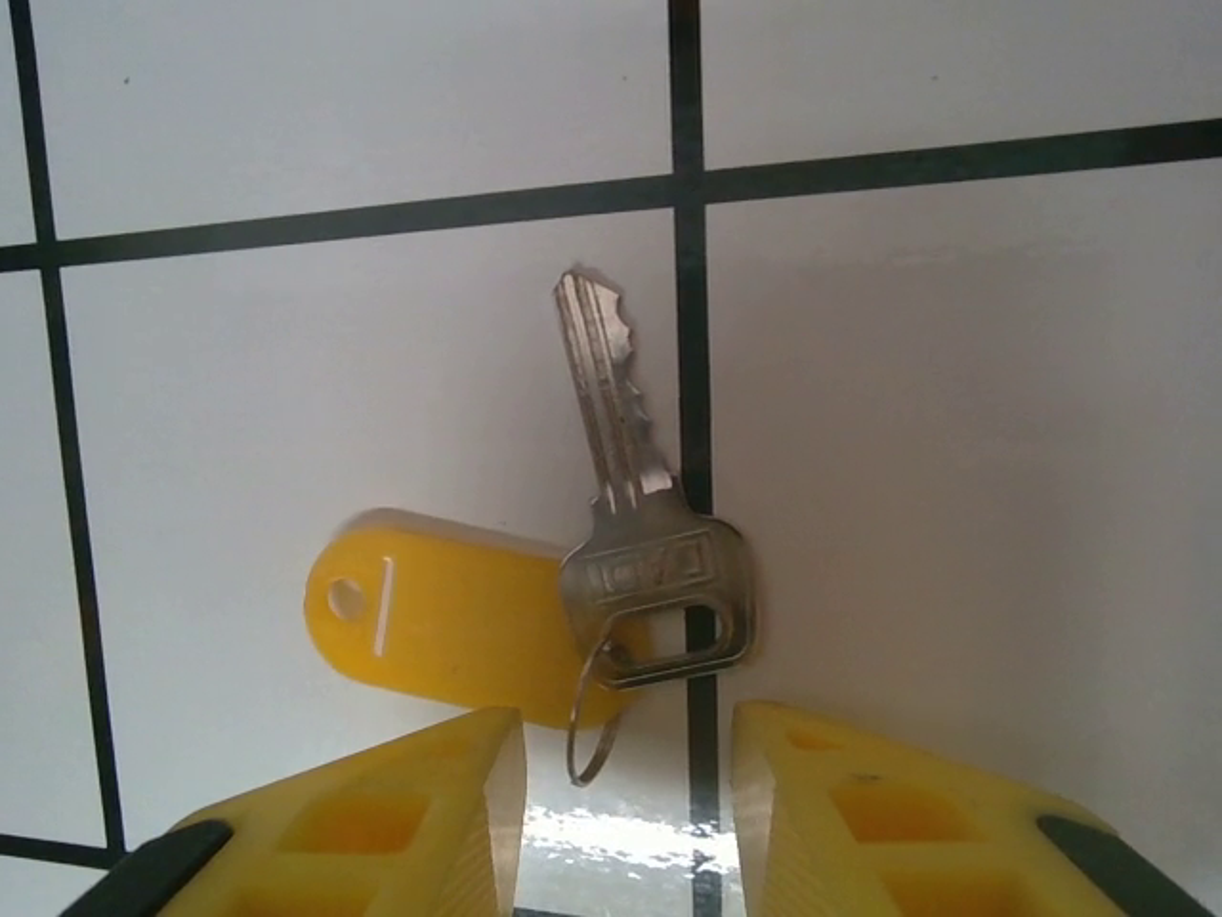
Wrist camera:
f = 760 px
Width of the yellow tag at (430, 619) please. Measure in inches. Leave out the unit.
0.9
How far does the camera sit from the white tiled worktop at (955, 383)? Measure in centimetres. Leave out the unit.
8.7
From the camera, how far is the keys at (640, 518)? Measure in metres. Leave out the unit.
0.097
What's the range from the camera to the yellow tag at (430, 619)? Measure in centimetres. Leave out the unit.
10.4
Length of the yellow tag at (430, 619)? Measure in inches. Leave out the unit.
1.6
